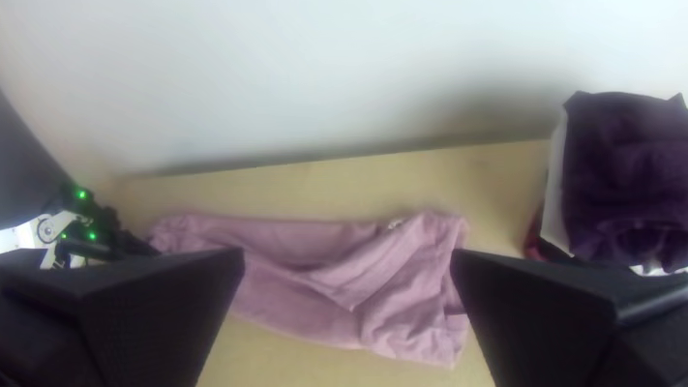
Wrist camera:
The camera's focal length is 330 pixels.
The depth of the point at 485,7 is 0.415 m.
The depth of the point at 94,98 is 0.741 m.
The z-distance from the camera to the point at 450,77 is 0.534 m.
